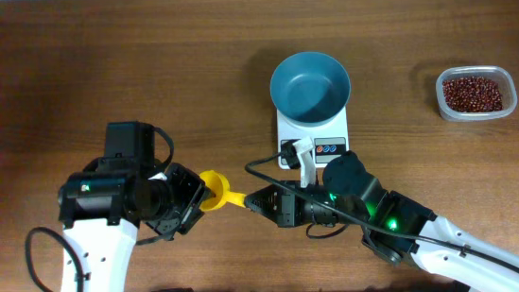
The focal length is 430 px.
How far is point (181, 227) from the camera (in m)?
0.64
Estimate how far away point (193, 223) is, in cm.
66.4
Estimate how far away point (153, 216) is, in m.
0.58
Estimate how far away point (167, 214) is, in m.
0.60
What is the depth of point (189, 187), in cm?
63.4
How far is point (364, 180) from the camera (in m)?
0.53
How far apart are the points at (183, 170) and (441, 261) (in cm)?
37.8
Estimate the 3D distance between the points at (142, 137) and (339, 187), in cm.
26.6
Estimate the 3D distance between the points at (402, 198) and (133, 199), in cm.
34.0
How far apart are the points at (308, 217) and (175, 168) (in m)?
0.21
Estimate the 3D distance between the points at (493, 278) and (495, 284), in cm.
0.7
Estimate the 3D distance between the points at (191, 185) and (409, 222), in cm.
31.3
